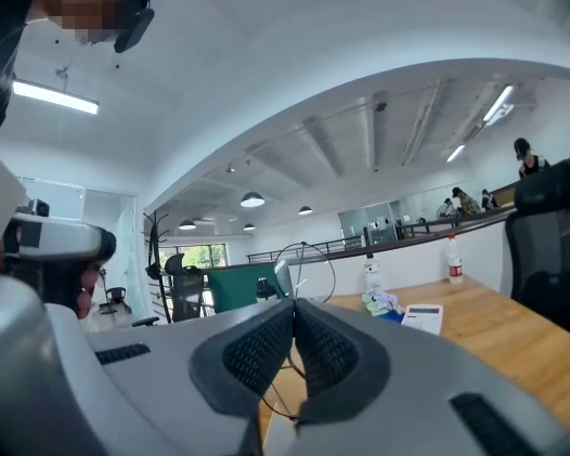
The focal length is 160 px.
Camera-to-surface at (303, 221) range, in meters?
Estimated at 6.60 m.
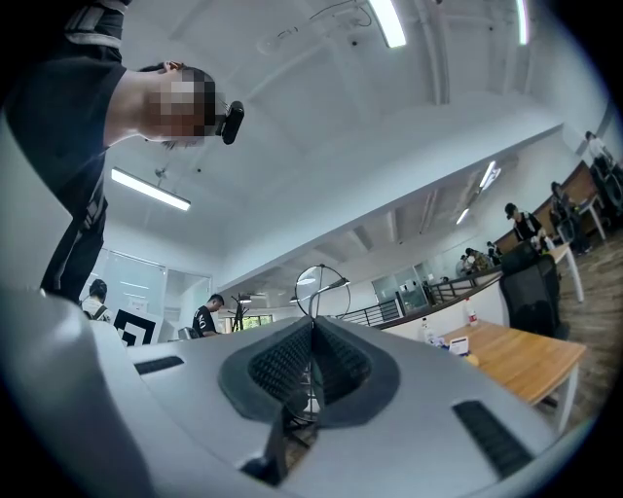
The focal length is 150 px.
Camera-to-surface at (242, 180) range, in meters?
Estimated at 2.46 m.
